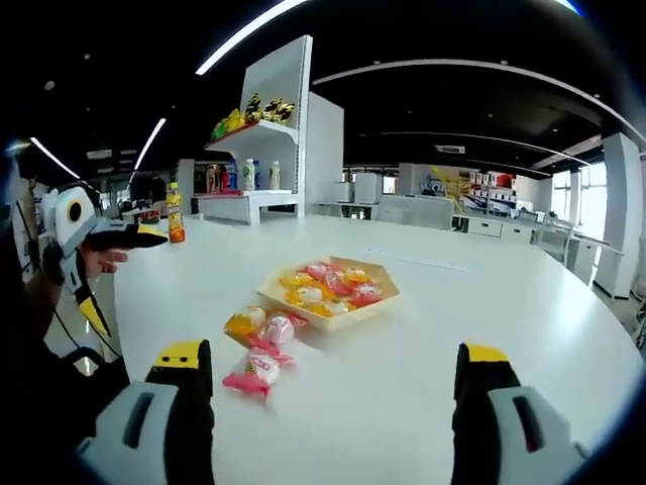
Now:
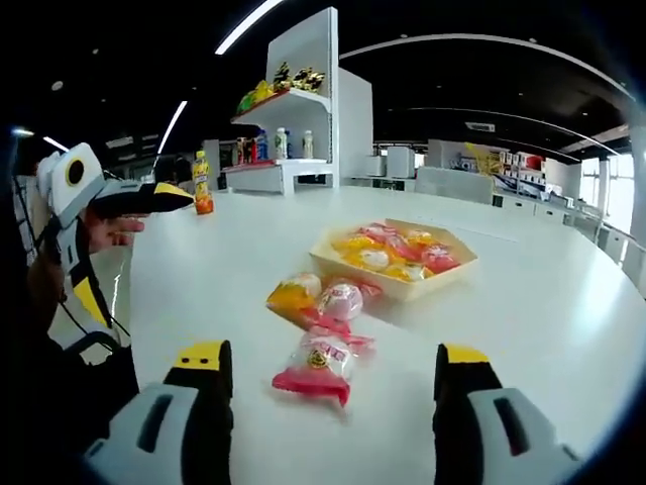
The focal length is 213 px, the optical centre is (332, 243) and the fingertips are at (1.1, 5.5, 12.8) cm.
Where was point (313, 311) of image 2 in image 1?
[255, 336]
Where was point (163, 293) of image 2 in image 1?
[138, 316]
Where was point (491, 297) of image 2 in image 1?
[412, 327]
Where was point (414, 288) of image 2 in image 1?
[332, 321]
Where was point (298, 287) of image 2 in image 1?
[245, 318]
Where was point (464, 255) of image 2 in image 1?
[389, 291]
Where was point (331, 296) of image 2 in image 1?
[269, 326]
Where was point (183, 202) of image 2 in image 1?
[159, 241]
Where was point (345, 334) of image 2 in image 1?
[275, 353]
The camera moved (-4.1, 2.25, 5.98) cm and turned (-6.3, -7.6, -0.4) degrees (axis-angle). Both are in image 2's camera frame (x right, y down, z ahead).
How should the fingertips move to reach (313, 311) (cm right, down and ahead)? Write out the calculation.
Match in image 1: (255, 336)
Lens distortion: too large to triangulate
Estimated depth ≈ 16.4 cm
Right of the camera ≈ -1.5 cm
Down from the camera ≈ 5.5 cm
From the fingertips = (right, down, depth) − fingertips = (-1.5, 5.5, 16.4) − (1.1, 5.5, 12.8) = (-2.6, 0.0, 3.6) cm
Would closing now pinch that exact spot? no
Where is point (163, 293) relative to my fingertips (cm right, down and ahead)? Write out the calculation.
Match in image 1: (138, 316)
Lens distortion: too large to triangulate
Estimated depth ≈ 19.5 cm
Right of the camera ≈ -20.9 cm
Down from the camera ≈ 6.2 cm
From the fingertips = (right, down, depth) − fingertips = (-20.9, 6.2, 19.5) − (1.1, 5.5, 12.8) = (-22.0, 0.7, 6.7) cm
Would closing now pinch that exact spot? no
